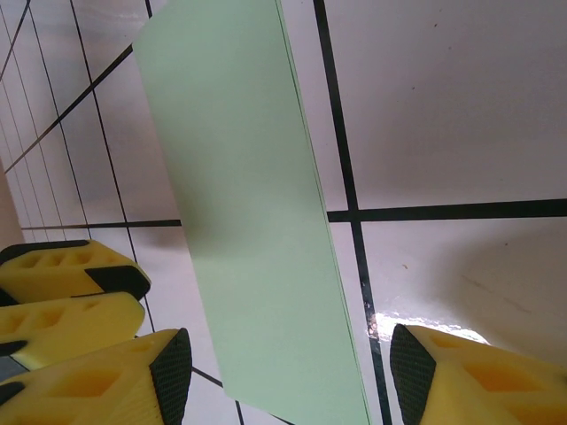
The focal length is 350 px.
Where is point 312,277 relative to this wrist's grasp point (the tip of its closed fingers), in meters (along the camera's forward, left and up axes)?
(0.041, -0.009, 0.011)

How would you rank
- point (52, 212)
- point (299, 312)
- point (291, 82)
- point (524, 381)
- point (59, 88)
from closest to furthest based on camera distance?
point (524, 381), point (291, 82), point (299, 312), point (59, 88), point (52, 212)

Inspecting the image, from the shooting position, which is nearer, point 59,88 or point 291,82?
point 291,82

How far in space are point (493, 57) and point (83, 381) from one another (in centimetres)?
11.2

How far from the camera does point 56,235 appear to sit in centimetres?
43.2

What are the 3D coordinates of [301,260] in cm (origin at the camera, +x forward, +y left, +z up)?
(13.6, -0.7, -1.7)

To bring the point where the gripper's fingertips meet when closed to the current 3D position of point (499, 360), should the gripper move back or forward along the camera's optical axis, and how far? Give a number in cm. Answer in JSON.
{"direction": "back", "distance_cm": 2.3}

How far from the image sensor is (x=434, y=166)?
0.09 meters

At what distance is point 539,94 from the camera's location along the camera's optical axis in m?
0.07

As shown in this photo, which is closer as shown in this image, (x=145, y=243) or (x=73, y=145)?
(x=145, y=243)

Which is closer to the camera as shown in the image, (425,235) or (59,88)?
(425,235)

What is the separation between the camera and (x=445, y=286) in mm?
98

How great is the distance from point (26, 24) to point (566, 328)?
43.4 centimetres

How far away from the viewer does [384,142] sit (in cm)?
10.1

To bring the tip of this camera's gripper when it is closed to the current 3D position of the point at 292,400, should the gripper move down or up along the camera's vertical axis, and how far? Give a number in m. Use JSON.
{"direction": "down", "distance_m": 0.051}

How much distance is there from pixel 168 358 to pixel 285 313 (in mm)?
77

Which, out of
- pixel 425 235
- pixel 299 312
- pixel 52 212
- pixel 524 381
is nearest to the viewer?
pixel 524 381

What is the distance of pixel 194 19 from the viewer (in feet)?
0.49

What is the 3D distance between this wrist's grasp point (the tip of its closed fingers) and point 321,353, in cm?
5.4

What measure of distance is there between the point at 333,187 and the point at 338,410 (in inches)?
3.62

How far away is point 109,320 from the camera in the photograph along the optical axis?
0.13 meters

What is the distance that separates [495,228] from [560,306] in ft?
0.07

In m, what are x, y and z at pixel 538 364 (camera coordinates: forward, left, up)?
(0.068, -0.050, -0.029)

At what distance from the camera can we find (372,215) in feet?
0.36

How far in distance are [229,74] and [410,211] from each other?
9.0 cm

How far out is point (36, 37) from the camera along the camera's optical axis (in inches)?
12.05

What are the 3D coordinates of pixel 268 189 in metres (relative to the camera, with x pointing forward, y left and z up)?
(0.140, 0.006, 0.011)
